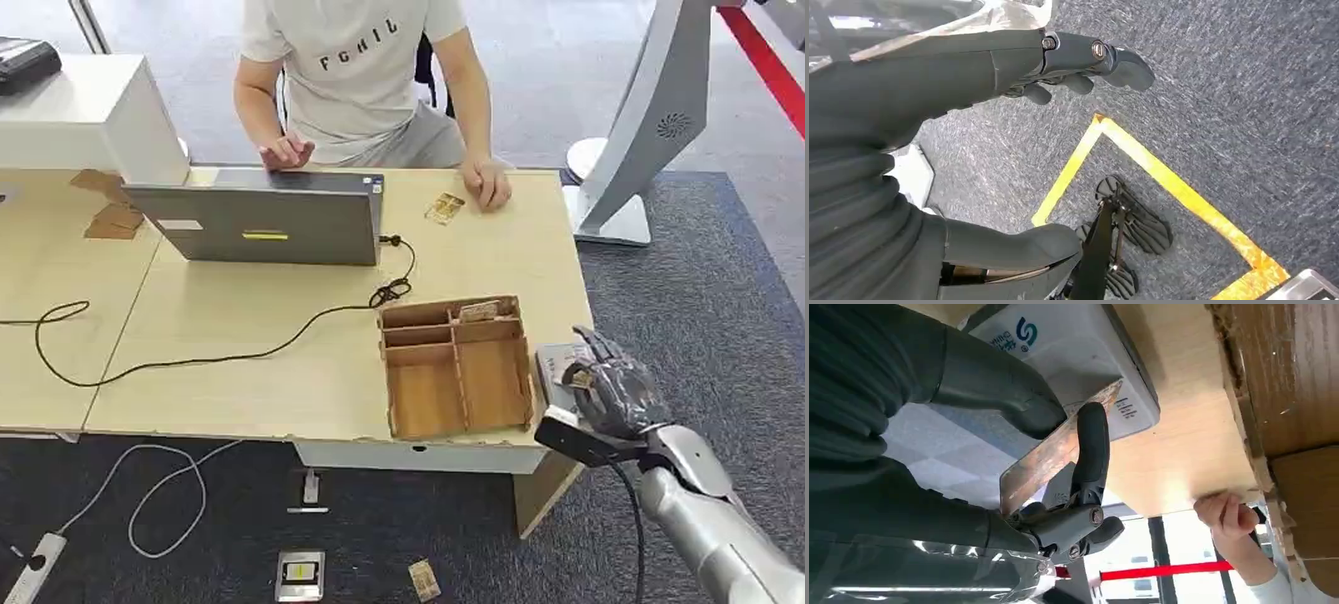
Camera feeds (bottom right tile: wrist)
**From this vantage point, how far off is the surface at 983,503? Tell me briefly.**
The camera sees the surface at 983,503 at a depth of 277.3 cm.

